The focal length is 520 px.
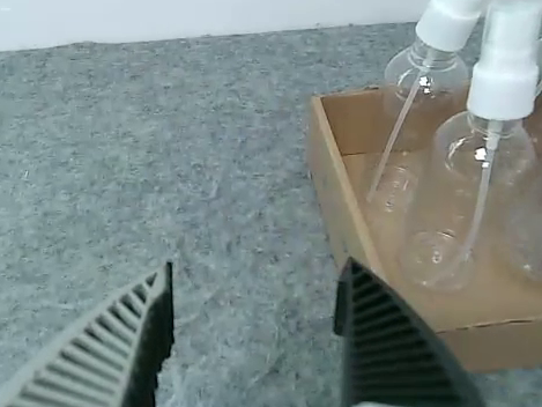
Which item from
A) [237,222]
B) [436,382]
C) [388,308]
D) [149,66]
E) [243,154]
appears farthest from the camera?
[149,66]

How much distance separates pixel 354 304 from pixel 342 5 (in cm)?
37.3

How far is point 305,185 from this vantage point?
1.045ft

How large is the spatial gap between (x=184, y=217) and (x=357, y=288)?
194 mm

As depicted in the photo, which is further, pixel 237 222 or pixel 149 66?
pixel 149 66

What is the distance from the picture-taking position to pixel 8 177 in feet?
1.04

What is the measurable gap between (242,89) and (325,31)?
10.6 cm

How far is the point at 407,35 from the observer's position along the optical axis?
0.44 m

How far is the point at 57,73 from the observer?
1.285 ft

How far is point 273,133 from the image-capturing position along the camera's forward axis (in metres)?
0.35

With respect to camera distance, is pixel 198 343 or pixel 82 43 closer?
pixel 198 343

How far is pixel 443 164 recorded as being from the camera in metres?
0.22

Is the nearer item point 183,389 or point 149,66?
point 183,389

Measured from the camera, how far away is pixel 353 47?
1.390 feet

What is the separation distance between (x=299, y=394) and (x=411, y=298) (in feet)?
0.25

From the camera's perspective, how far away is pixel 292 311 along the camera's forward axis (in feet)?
0.86

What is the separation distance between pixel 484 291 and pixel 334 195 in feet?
0.30

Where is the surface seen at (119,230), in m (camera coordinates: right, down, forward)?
(-0.086, 0.016, 0.293)

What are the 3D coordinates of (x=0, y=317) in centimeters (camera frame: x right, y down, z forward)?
(-13.5, 5.7, 25.4)

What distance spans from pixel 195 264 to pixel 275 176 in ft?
0.26

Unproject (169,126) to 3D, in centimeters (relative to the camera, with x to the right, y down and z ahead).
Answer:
(-7.0, -5.3, 35.4)

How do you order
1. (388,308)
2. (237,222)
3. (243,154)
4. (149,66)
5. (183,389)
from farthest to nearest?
(149,66) → (243,154) → (237,222) → (183,389) → (388,308)

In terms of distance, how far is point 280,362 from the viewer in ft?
0.80
